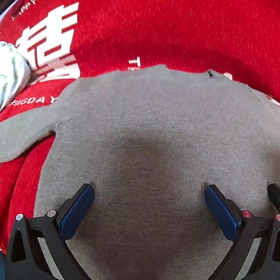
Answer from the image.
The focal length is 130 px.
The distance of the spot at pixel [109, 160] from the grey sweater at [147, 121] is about six centimetres.
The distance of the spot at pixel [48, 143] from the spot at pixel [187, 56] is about thirty-four centimetres.
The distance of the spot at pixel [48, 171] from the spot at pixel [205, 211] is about sixteen centimetres.
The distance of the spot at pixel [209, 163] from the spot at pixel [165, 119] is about seven centimetres.
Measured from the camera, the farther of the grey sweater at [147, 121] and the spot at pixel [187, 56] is the spot at pixel [187, 56].
